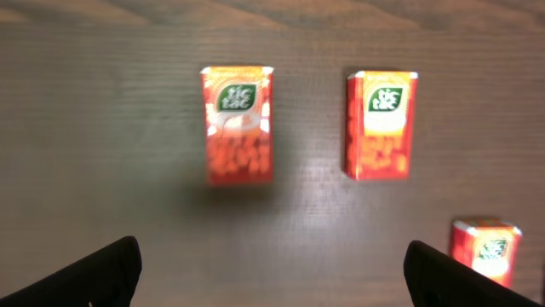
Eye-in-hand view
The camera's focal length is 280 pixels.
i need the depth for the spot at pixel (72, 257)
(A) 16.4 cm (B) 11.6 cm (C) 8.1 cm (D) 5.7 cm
(A) 16.4 cm

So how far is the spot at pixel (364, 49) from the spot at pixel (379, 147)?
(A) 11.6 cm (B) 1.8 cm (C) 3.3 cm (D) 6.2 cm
(D) 6.2 cm

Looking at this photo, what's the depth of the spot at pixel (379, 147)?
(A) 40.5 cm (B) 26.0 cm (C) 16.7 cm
(C) 16.7 cm

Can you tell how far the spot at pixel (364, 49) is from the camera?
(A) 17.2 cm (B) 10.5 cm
(A) 17.2 cm

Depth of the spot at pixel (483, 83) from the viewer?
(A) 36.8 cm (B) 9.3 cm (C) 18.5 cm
(C) 18.5 cm

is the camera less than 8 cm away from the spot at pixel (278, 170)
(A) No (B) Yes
(A) No

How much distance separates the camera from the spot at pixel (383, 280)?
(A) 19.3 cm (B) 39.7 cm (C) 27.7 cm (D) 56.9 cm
(A) 19.3 cm

